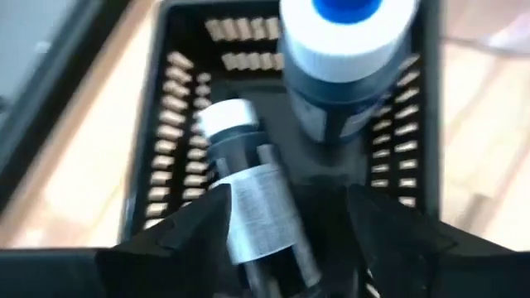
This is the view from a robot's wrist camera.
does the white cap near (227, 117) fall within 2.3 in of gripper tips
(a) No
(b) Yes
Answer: (b) Yes
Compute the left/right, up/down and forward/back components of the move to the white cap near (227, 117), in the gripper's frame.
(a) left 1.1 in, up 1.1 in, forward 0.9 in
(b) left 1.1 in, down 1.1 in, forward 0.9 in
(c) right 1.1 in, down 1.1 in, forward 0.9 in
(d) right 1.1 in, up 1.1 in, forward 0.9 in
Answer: (a) left 1.1 in, up 1.1 in, forward 0.9 in
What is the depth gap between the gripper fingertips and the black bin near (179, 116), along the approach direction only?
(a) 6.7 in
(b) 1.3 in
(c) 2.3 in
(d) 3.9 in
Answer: (b) 1.3 in
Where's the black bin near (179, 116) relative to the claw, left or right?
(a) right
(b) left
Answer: (b) left
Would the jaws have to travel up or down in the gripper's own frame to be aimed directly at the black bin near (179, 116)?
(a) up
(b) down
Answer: (a) up
